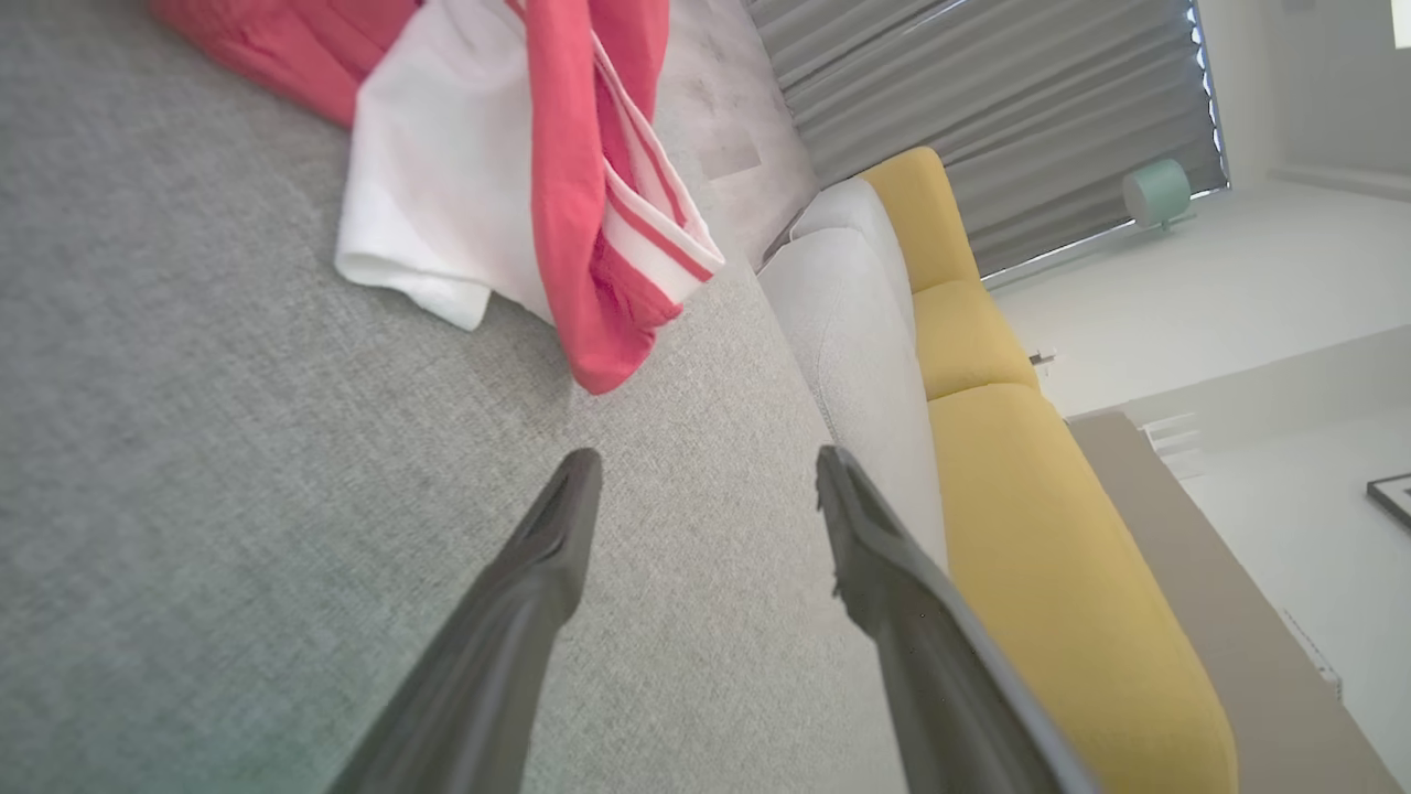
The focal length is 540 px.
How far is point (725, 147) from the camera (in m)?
1.795
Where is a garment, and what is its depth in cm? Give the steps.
Pixel: (502, 78)
Opposite edges: (345, 196), (689, 196)
Size in the image = 689 - 345 = 344 px
Physical size ≈ 8.7 cm
Distance = focal length * physical size / size in the image = 540 * 8.7 / 344 = 13.7 cm
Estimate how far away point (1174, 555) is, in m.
1.196
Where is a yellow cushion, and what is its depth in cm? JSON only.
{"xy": [1051, 575], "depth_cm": 92.5}
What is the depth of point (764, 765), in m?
0.194
